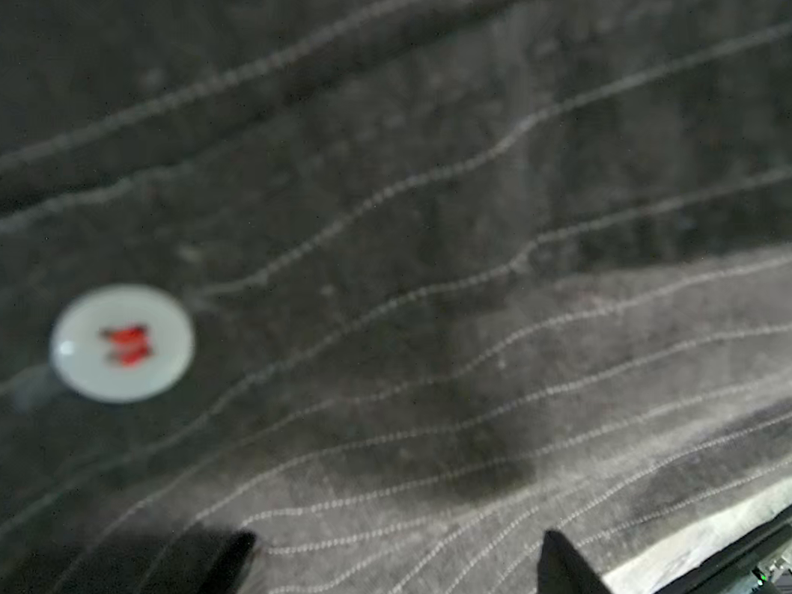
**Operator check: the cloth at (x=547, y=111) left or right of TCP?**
right

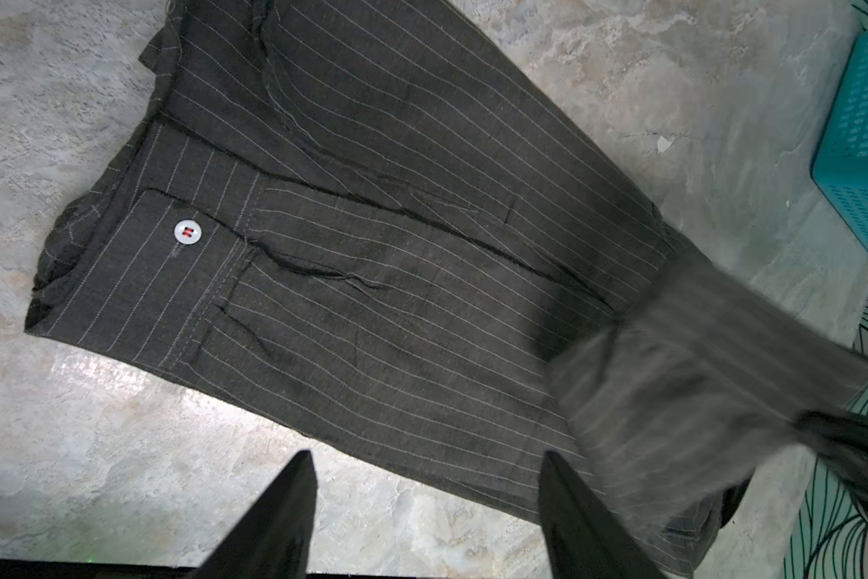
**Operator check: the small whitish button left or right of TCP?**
left

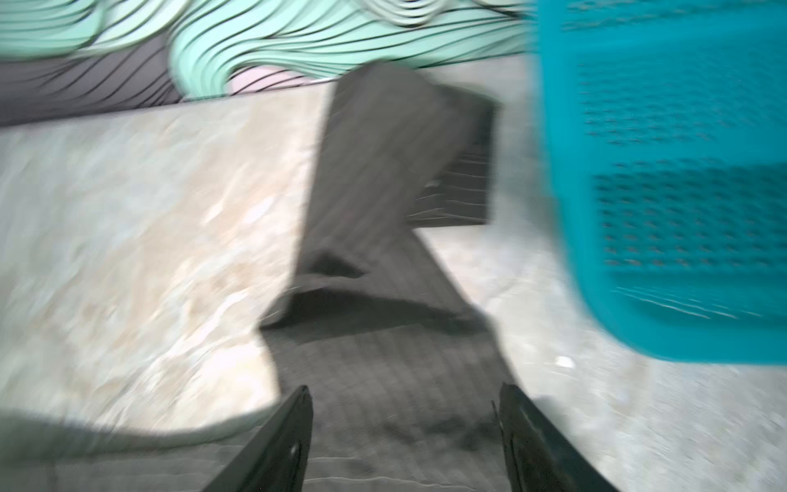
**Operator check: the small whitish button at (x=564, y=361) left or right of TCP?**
right

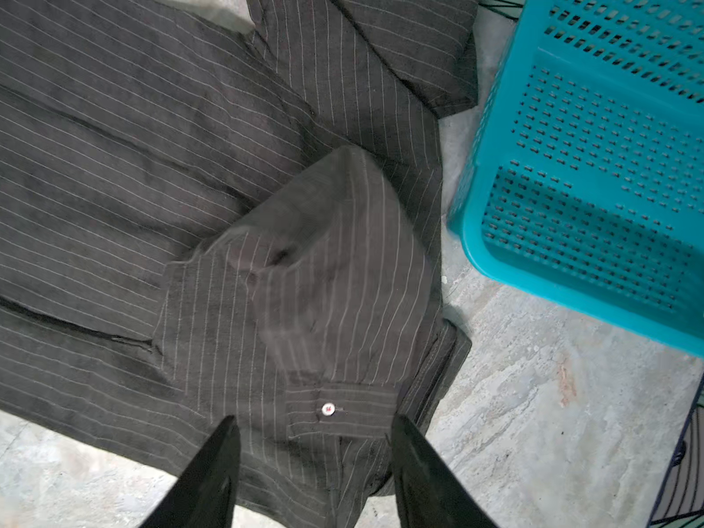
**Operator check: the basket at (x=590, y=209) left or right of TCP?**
right

